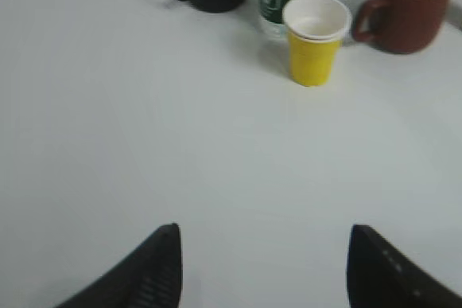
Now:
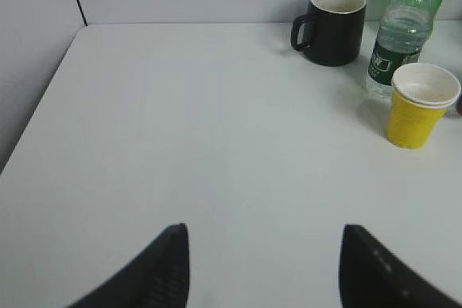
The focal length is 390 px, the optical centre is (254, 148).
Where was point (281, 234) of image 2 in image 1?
[206, 205]
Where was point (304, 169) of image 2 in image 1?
[216, 131]
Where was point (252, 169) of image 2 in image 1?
[161, 144]
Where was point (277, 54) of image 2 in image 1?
[161, 8]
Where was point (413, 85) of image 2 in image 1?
[305, 20]
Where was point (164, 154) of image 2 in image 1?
[56, 150]
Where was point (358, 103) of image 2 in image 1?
[257, 48]
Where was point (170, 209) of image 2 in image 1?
[78, 211]
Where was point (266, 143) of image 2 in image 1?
[170, 112]
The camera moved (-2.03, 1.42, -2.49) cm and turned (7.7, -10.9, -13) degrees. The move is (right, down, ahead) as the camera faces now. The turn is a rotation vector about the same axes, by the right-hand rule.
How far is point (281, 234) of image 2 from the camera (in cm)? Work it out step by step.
Match in image 1: (206, 205)
Lens distortion: small
Without the rotation = (206, 205) rotated by (-7.7, 10.9, 13) degrees = (262, 255)
Disparity in y = 255 - 234 = 21 px
Pixels from centre = 255 - 148 = 107 px
Depth = (focal length * move down - pixels from centre * move ahead) / disparity = (390 * 1.42 - 107 * (-2.49)) / 21 = (553.8 - (-266.43)) / 21 = 820.23 / 21 = 39.1 cm
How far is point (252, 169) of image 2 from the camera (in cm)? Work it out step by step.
Match in image 1: (161, 144)
Lens distortion: small
Without the rotation = (161, 144) rotated by (-7.7, 10.9, 13) degrees = (233, 184)
Disparity in x = 233 - 252 = -19 px
Pixels from centre = 233 - 254 = -21 px
Depth = (focal length * move right - pixels from centre * move ahead) / disparity = (390 * (-2.03) - (-21) * (-2.49)) / (-19) = (-791.7 - 52.29) / (-19) = -843.99 / (-19) = 44.4 cm
